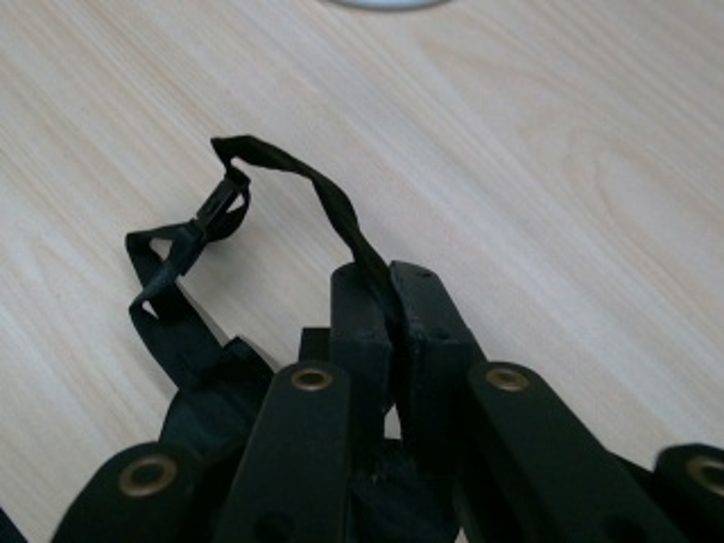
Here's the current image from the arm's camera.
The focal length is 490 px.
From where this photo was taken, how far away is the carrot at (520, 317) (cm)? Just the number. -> not in this picture
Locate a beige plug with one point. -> not found
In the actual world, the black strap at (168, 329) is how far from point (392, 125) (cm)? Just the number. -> 12.1
